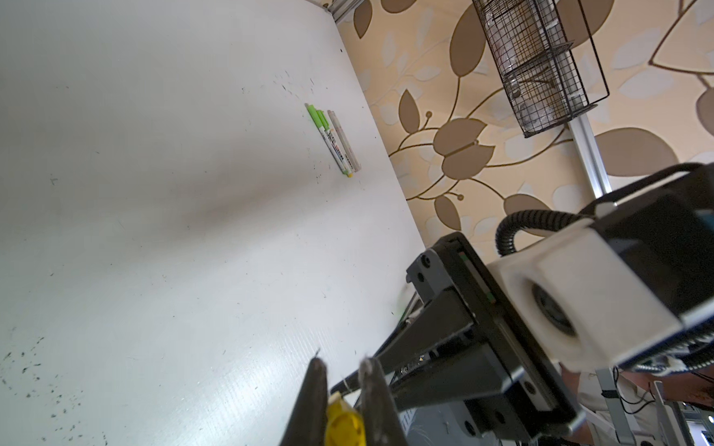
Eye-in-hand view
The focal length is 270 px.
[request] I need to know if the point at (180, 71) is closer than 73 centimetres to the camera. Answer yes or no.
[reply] yes
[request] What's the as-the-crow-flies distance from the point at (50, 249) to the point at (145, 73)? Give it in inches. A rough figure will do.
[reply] roughly 8 inches
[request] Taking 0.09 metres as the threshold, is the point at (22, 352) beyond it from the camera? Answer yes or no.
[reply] yes
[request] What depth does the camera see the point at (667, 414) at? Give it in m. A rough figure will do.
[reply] roughly 0.58 metres
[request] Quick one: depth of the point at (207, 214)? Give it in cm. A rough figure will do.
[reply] roughly 31 centimetres
